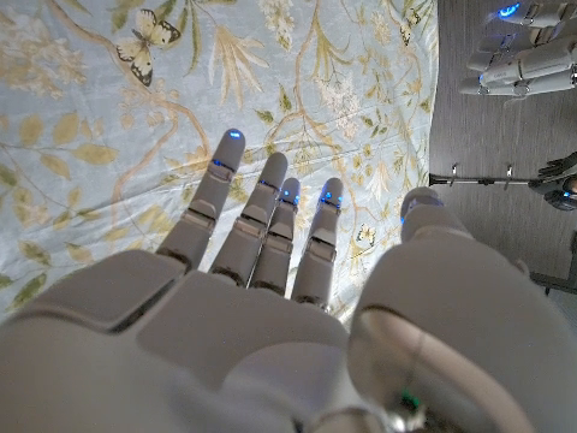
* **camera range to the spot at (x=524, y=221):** 162 cm
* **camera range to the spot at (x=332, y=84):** 55 cm
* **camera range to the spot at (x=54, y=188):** 29 cm
